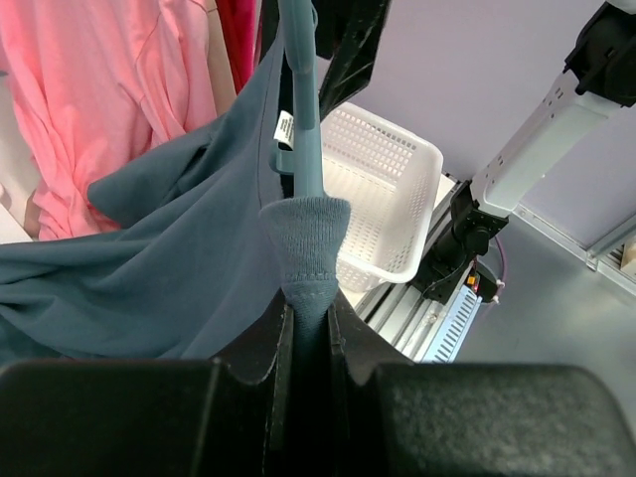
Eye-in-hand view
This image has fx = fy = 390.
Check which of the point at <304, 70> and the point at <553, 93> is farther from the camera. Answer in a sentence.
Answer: The point at <553, 93> is the more distant one.
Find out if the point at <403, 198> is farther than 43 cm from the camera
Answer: yep
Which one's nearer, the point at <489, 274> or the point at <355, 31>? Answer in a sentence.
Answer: The point at <355, 31> is the nearer one.
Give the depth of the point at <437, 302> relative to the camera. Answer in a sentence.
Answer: The depth is 61.8 cm.
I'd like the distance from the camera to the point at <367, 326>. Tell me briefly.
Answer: Somewhere near 9.8 cm.
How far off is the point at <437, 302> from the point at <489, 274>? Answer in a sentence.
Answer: It's about 13.6 cm.
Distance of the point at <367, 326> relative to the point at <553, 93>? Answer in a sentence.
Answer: It comes to 47.0 cm.
